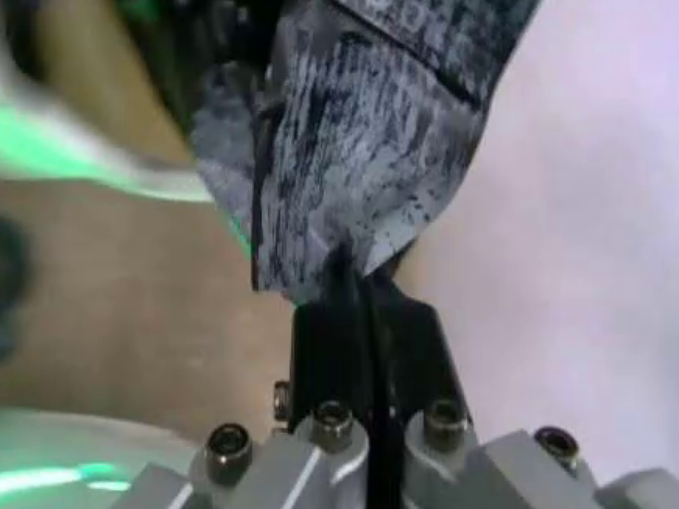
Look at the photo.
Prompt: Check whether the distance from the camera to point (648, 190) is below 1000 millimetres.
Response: Yes

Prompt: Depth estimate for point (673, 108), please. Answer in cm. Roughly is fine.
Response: I'd estimate 58 centimetres.

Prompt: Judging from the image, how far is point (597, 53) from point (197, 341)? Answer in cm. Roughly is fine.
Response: Best guess: 54 centimetres.

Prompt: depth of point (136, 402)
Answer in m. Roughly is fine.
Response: 0.47 metres from the camera.

